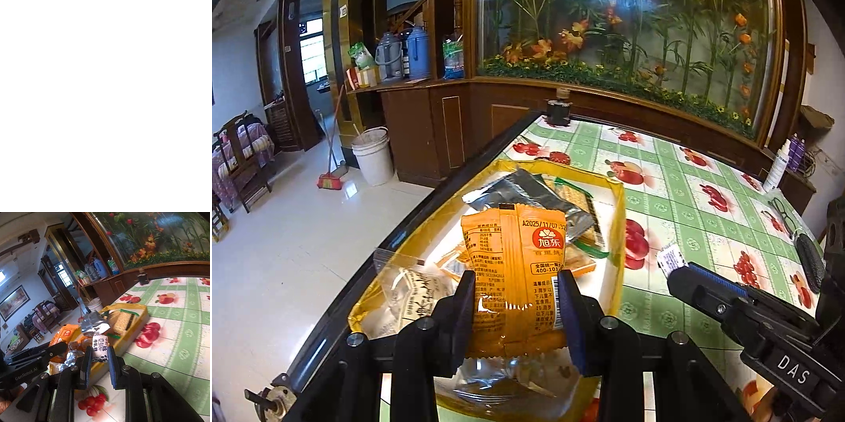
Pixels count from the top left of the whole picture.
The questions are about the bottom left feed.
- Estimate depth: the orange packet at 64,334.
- roughly 18.1 centimetres
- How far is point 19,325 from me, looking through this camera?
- roughly 317.6 centimetres
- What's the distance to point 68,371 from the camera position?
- roughly 6.8 centimetres
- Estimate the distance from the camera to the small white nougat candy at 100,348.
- roughly 12.0 centimetres
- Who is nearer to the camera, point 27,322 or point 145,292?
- point 145,292
